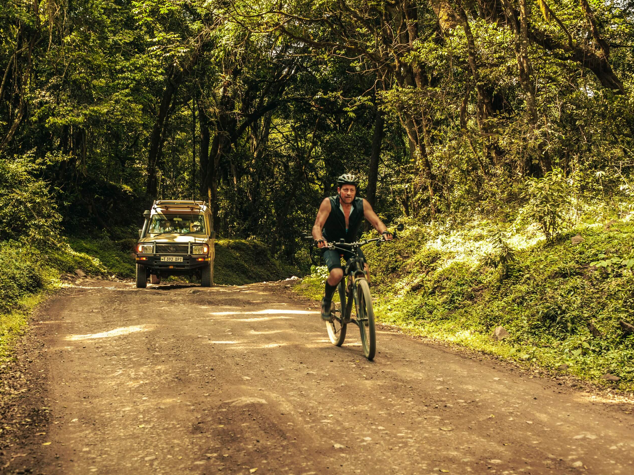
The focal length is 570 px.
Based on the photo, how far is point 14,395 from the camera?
17.0 feet

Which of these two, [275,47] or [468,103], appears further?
[275,47]

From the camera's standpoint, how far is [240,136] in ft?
110

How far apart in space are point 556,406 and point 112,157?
26.3 meters

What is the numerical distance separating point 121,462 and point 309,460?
125 cm

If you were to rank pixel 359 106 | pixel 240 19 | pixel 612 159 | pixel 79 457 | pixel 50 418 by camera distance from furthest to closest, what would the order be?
pixel 359 106
pixel 240 19
pixel 612 159
pixel 50 418
pixel 79 457

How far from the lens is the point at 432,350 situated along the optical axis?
7.47m

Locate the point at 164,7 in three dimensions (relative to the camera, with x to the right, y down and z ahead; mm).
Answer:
(-5995, -9053, 22346)

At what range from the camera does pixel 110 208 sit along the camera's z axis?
28261mm

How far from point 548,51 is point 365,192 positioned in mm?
11548

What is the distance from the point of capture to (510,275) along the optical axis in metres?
9.41

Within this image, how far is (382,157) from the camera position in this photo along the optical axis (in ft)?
100

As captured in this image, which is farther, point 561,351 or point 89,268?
point 89,268

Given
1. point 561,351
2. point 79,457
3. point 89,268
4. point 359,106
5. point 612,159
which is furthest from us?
point 359,106

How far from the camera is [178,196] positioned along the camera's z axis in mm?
37276

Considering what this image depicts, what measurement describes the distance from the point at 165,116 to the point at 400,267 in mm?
19264

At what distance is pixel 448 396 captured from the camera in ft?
17.3

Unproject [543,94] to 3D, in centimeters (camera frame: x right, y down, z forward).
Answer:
(513, -324, 1285)

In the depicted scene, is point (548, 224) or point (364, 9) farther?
point (364, 9)

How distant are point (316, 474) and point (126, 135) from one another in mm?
27267

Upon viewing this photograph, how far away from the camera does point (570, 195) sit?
10.5 metres

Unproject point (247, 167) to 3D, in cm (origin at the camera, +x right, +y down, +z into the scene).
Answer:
(-393, -398, 3212)

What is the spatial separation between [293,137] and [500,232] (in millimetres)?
24296
